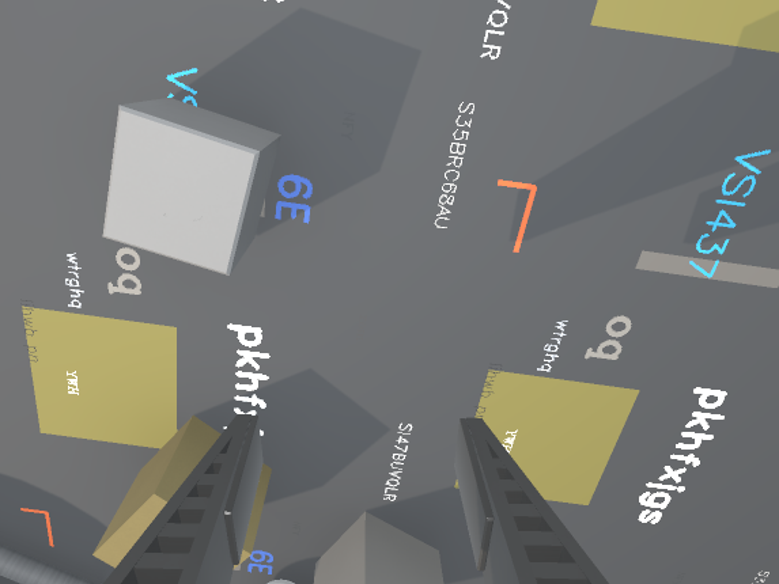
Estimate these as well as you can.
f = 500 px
Prompt: Determine whether the block at <188, 182> is within 3.9 cm of the end-effector fingertips.
Response: no

Prompt: Robot, how far are your fingertips from the pen? Report lengths in cm. Tell me briefly.
Response: Distance from the fingertips to the pen: 19.5 cm.

Prompt: Can you see if pixel <75, 291> is left of the fingertips?
Response: yes

Prompt: How far in the gripper's pointing direction does pixel <158, 67> lie beyond the fingertips? Report lengths in cm. Answer in a sentence.
Response: Ignoring sideways offset, pixel <158, 67> is ahead of the fingertips along the approach axis by 6.2 cm.

